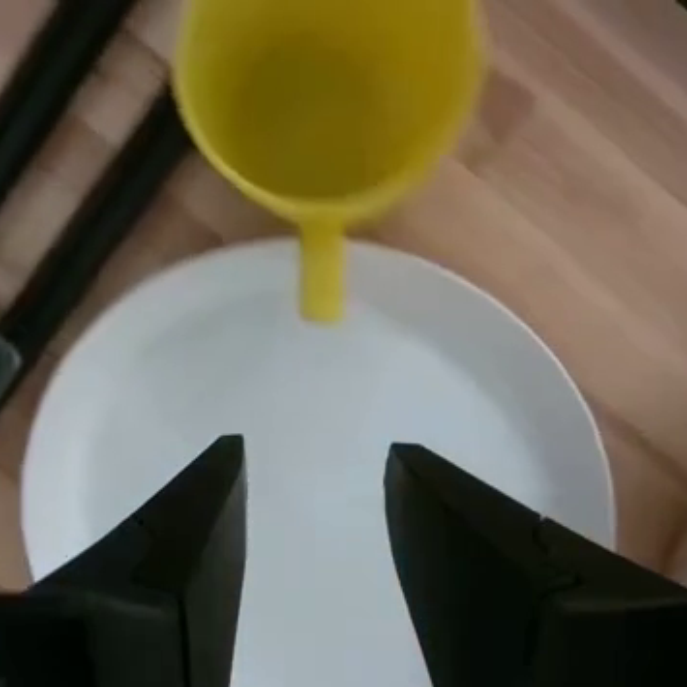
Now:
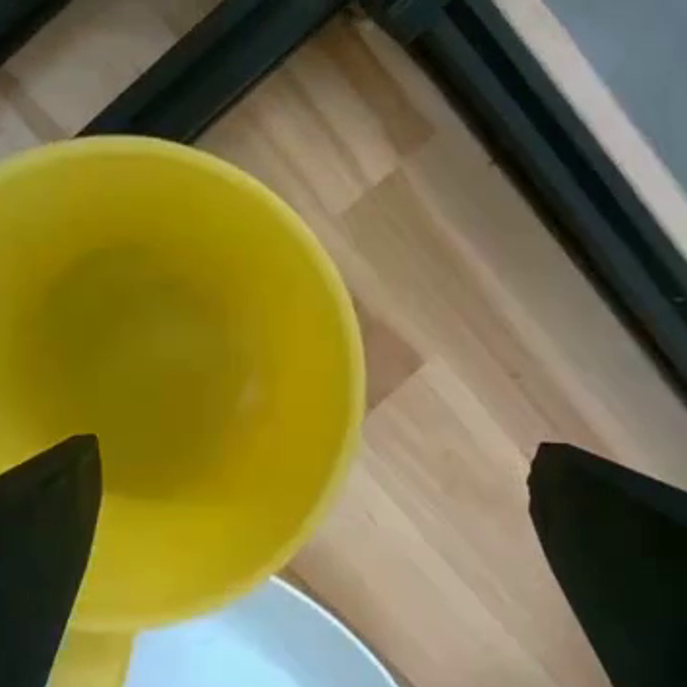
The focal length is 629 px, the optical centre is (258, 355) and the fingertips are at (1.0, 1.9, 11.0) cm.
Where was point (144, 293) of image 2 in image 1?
[313, 70]
